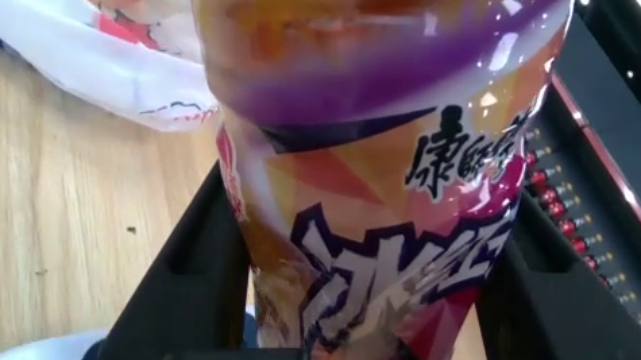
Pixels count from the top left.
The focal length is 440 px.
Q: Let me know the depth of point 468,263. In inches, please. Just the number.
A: 3.2
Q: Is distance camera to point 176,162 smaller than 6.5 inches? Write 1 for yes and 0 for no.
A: 0
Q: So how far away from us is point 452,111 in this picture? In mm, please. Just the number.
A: 61
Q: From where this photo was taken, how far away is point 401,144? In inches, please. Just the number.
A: 2.5
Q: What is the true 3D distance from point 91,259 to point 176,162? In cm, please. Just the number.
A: 12.2
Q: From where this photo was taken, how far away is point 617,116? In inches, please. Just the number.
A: 100.0
